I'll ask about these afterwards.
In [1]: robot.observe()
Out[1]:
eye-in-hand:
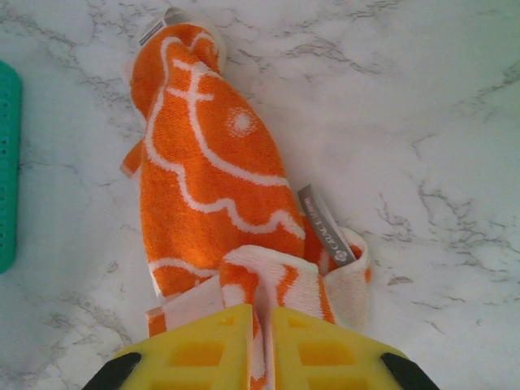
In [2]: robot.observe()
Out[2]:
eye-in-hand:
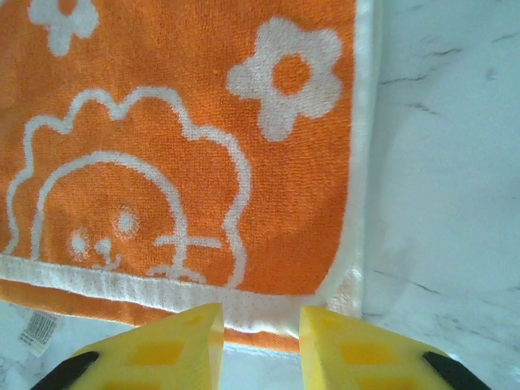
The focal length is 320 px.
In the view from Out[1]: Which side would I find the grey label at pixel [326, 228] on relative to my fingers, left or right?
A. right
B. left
A
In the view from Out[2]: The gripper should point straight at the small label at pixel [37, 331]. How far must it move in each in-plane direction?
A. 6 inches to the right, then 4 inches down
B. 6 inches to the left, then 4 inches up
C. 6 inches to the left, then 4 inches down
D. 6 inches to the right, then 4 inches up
C
